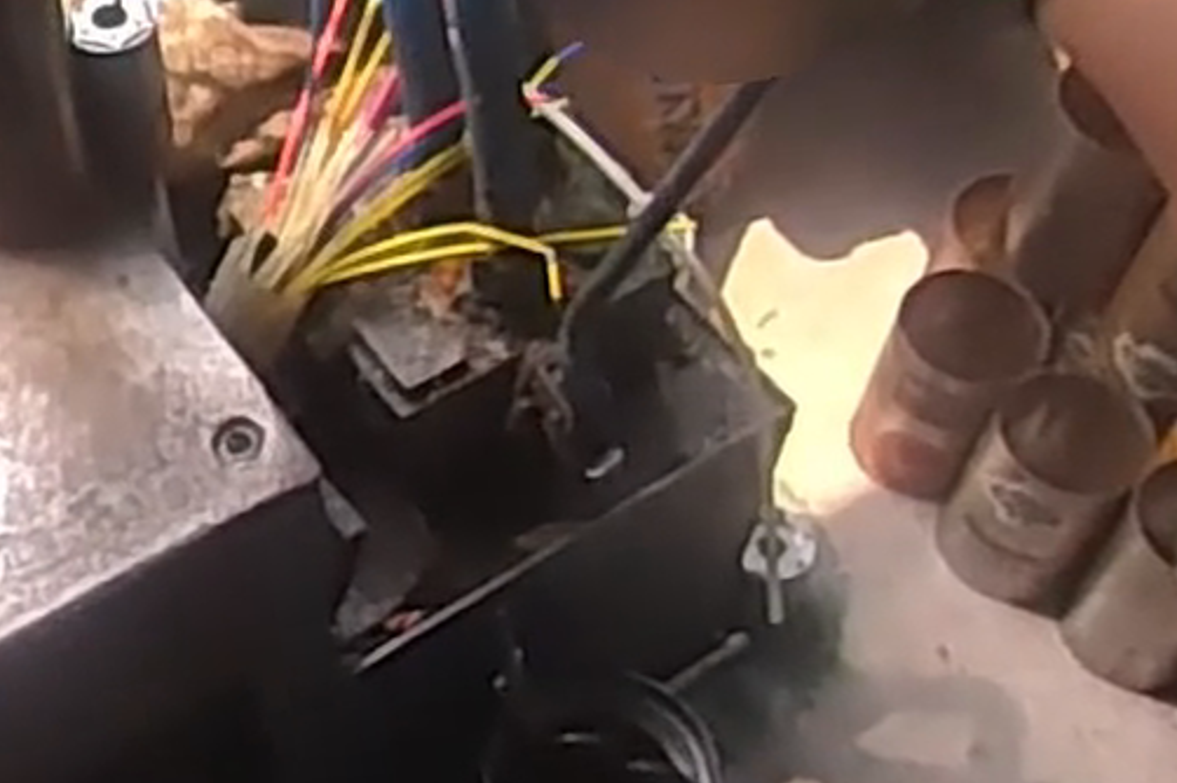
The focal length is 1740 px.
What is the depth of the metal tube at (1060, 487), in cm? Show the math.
Edge pixels: (1114, 374), (979, 594)
Real span ≈ 16.3 cm
Span in the image = √((1114 - 979)² + (594 - 374)²) = 258 px
Distance from the camera = focal length × real span / span in the image = 1740 × 16.3 / 258 = 109.9 cm
